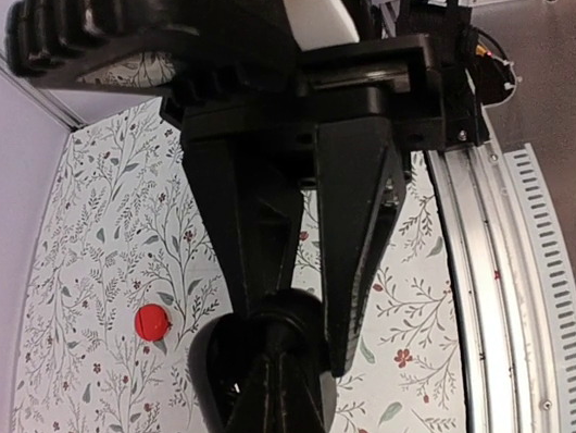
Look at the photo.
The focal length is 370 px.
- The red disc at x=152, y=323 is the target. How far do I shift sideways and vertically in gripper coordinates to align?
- left by 15.4 centimetres, down by 26.1 centimetres
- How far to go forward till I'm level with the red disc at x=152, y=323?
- around 24.6 centimetres
